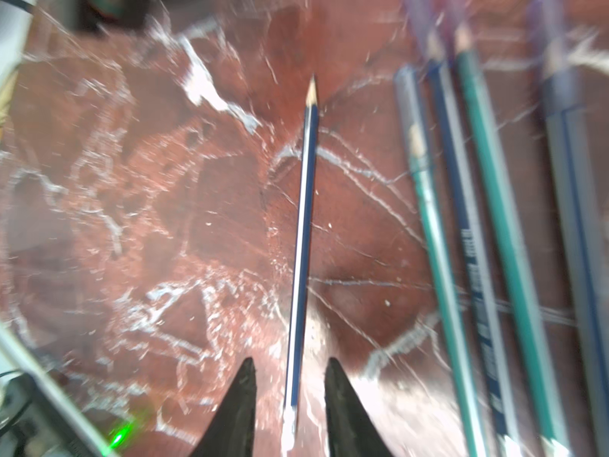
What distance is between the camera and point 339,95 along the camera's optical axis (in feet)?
0.45

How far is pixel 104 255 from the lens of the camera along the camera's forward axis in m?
0.19

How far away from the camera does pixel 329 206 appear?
139 millimetres

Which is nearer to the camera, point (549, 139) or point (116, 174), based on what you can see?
point (549, 139)

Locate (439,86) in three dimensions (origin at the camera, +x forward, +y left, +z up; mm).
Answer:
(120, -61, 60)

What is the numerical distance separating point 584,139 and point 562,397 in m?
0.10

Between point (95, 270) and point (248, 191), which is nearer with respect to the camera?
point (248, 191)

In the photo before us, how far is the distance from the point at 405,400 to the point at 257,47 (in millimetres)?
196

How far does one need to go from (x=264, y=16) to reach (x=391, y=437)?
22.4 cm

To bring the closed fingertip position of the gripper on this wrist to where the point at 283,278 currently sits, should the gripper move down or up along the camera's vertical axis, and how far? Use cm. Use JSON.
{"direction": "up", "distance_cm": 2.3}

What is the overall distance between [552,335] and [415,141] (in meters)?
0.09

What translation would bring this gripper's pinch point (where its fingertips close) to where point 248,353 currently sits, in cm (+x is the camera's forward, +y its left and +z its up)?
(5.5, 2.8, -1.9)

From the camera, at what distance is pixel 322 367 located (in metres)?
0.14

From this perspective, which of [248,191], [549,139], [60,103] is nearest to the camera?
[549,139]

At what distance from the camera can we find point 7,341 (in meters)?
0.22

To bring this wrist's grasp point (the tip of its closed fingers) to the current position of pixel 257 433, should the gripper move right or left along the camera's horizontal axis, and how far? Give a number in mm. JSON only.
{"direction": "left", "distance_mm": 22}

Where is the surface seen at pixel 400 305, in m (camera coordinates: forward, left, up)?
(0.128, -0.046, -0.035)

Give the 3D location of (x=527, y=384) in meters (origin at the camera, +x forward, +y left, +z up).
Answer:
(0.114, -0.092, -0.060)

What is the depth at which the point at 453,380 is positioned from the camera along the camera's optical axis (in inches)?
4.74

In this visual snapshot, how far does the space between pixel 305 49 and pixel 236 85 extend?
46 mm

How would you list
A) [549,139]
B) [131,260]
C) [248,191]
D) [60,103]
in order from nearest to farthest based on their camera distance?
[549,139]
[248,191]
[131,260]
[60,103]

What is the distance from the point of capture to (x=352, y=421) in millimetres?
68

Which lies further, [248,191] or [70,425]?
[70,425]

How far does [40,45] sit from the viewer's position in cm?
21.9

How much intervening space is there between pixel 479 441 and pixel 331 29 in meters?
0.20

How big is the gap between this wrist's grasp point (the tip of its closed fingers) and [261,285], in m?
0.06

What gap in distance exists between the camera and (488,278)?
4.64 inches
